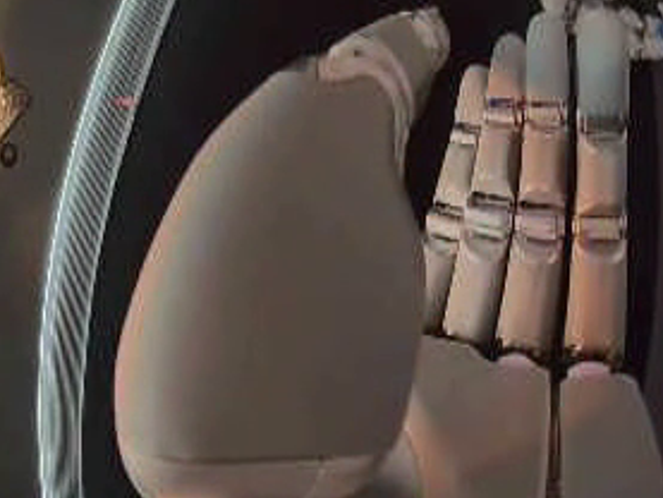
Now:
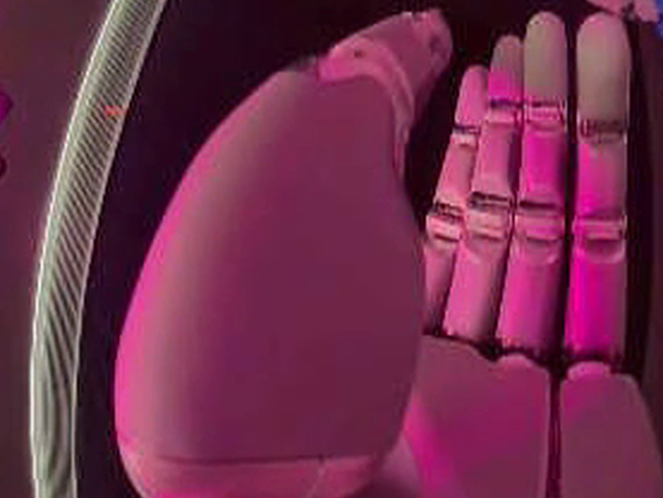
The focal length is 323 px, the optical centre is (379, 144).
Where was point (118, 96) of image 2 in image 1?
[129, 90]
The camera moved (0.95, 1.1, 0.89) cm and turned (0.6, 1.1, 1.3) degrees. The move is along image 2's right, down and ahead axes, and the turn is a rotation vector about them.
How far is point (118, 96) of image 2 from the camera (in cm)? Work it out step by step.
In image 1: (129, 90)
Lens distortion: too large to triangulate
Depth by eye ~ 104.6 cm
